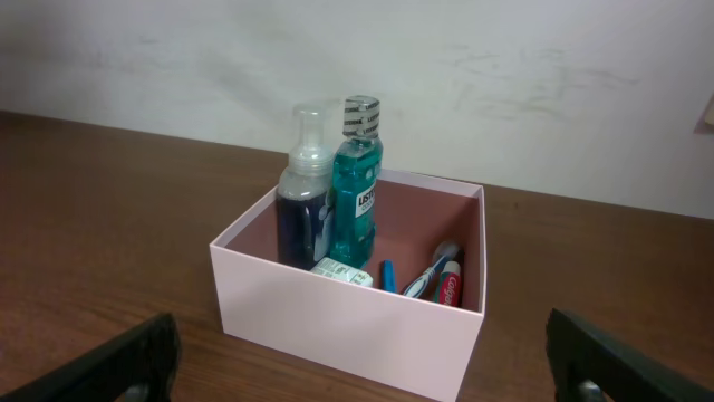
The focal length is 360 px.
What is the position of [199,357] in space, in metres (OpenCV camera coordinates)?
(-0.122, 0.125, 0.284)

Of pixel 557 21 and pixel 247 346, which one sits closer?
pixel 247 346

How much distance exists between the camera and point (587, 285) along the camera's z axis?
0.391m

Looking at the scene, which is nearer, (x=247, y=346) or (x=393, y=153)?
(x=247, y=346)

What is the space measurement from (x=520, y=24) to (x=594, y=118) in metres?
0.176

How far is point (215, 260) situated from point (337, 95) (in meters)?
0.412

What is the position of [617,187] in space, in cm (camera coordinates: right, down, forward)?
(41.1, -2.0, 55.9)

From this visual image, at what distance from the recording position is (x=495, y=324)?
13.19 inches

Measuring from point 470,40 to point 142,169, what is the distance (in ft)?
1.763

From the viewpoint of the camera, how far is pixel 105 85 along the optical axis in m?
0.696

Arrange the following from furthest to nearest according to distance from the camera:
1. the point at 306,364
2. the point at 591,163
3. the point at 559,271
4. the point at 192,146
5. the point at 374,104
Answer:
the point at 192,146 > the point at 591,163 > the point at 559,271 > the point at 374,104 > the point at 306,364

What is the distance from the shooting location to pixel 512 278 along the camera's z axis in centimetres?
39.5

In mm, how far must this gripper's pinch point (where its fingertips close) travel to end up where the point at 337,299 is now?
151

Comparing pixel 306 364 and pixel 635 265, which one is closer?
pixel 306 364

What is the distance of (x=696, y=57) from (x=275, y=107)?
606mm

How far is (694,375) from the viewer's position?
0.979 feet

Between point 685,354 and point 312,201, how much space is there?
356 mm

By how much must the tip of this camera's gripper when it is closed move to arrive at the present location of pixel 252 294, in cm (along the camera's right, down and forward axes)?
(-7.4, 3.4, 17.1)

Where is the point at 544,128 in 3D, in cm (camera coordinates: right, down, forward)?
(29.1, -10.8, 54.7)

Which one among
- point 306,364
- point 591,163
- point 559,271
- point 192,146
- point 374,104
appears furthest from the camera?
point 192,146

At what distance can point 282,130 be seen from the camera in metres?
0.654

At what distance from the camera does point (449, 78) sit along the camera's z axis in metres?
0.550

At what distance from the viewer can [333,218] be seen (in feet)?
1.145

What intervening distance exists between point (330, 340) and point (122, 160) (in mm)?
522

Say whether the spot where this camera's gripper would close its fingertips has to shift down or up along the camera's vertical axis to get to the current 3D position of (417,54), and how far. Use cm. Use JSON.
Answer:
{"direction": "up", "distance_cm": 25.5}

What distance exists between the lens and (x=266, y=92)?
62.8cm

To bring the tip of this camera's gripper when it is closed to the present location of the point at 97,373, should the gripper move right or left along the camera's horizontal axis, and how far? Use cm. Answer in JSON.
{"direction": "left", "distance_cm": 4.7}
